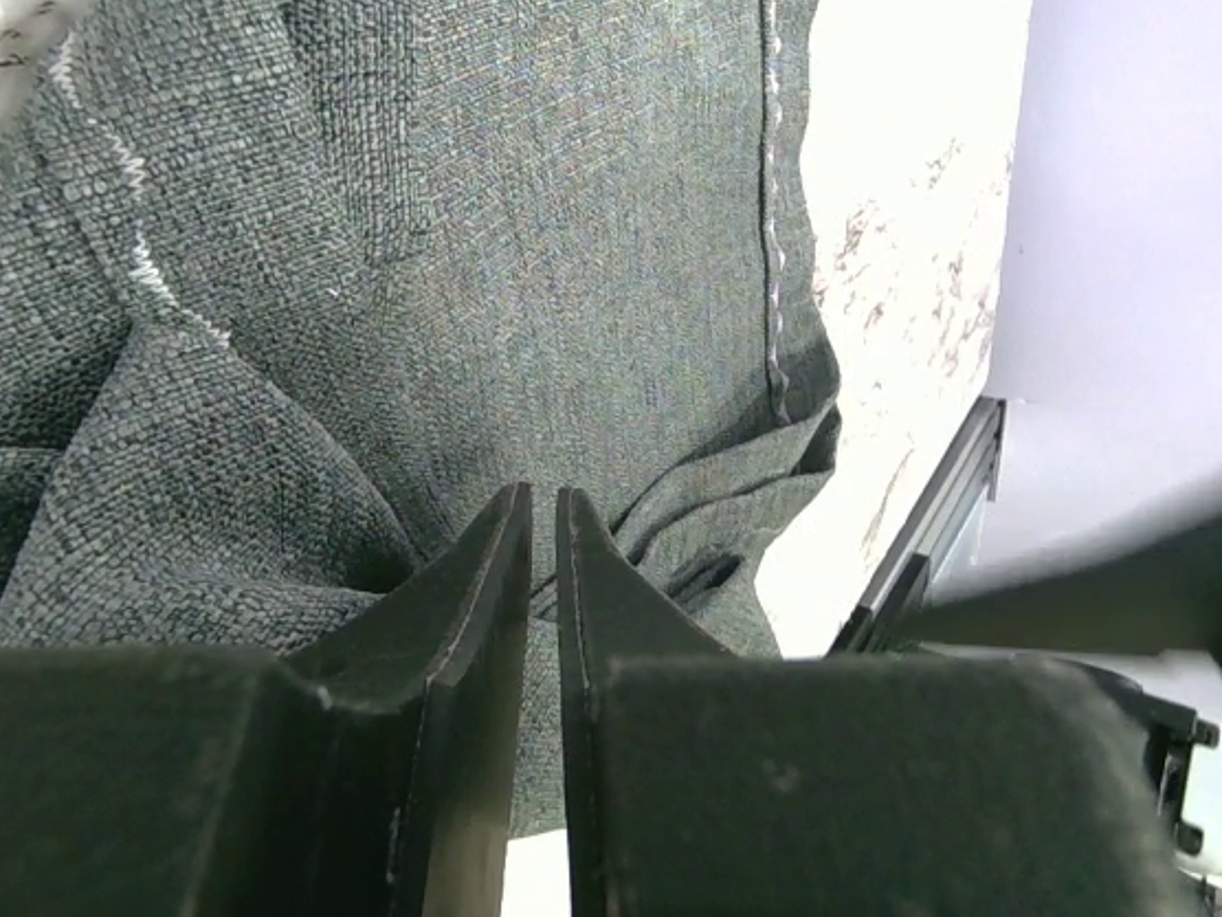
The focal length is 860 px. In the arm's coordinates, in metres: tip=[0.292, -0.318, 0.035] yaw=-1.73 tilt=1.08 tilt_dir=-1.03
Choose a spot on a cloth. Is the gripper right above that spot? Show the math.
Cloth: pixel (392, 207)
Spot straight below the gripper: (454, 484)
Error right in the picture ≈ -0.017 m
Error up in the picture ≈ 0.052 m
Picture right, in the arm's axes = (cos(yaw), sin(yaw)) = (cos(-1.73), sin(-1.73)) = (-0.159, -0.987)
Picture up, in the arm's axes = (-sin(yaw), cos(yaw)) = (0.987, -0.159)
Move = error right · picture right + error up · picture up = -0.017 · (-0.159, -0.987) + 0.052 · (0.987, -0.159) = (0.054, 0.009) m
Goal = tip + move = (0.292, -0.318) + (0.054, 0.009) = (0.346, -0.309) m
Distance to move = √(0.054² + 0.009²) = 0.055 m
Lined up (within 0.02 m)? 0.055 ≥ 0.02, so no
